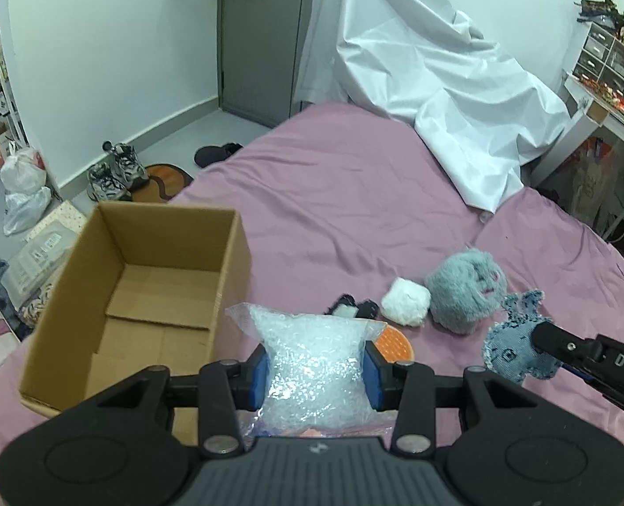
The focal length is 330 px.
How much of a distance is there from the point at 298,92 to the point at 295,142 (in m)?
0.358

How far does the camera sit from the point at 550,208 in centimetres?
45.0

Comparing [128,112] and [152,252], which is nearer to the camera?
[152,252]

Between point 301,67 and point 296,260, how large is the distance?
1.976 feet

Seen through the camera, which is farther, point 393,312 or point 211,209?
point 393,312

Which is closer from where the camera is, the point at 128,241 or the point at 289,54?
the point at 128,241

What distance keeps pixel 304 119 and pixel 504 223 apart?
1.259 feet

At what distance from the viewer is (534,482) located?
0.125 ft

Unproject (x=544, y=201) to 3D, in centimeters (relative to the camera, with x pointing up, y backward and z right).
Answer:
(9.8, -46.8, 40.9)

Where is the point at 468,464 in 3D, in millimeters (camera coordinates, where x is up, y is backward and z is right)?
(-40, -47, 30)

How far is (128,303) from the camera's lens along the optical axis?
295mm

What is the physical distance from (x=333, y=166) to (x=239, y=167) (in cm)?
13.5

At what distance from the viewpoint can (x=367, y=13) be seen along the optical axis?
0.560m

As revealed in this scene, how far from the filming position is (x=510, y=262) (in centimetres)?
37.8

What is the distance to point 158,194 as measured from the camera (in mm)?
1053

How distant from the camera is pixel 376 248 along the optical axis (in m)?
0.370

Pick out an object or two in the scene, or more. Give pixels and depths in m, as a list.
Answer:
- cardboard box (145, 284): 0.311 m
- flat pale package (46, 247): 0.774 m

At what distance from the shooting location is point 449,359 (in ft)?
0.932
